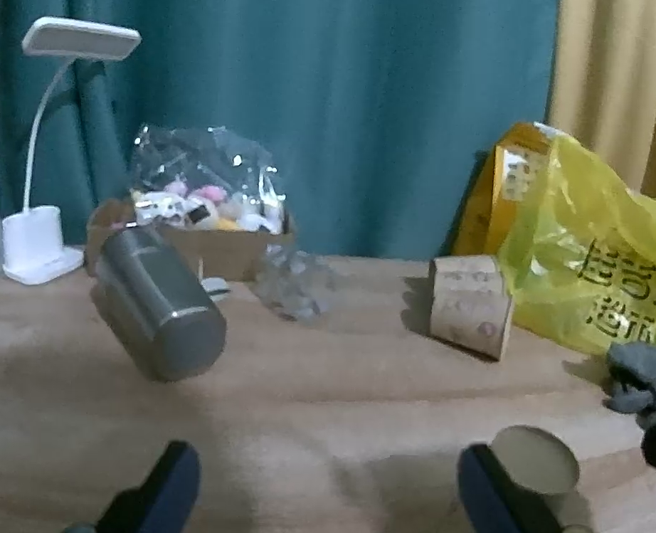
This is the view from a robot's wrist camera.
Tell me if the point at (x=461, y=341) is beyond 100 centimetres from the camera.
No

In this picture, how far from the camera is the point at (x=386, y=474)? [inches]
Around 10.5 inches

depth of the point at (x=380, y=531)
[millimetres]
Around 220 millimetres

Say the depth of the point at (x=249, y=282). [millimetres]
Around 526 millimetres

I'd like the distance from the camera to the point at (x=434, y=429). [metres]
Around 0.316 metres

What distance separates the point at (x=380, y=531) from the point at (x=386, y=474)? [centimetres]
Around 4.9 centimetres

